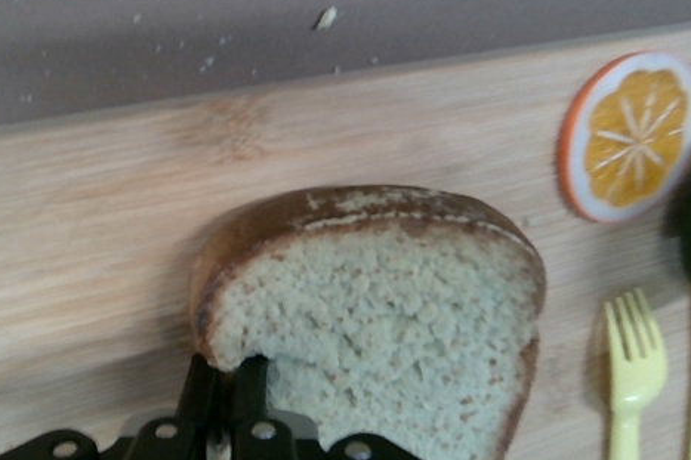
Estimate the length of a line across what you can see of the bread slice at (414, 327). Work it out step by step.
Real size ≈ 10.1 cm
Endpoints: (197, 259), (532, 365)
Size in the image = √((532 - 197)² + (365 - 259)²) = 351 px
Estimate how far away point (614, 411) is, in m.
0.224
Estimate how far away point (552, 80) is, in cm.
17.7
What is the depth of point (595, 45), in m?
0.181
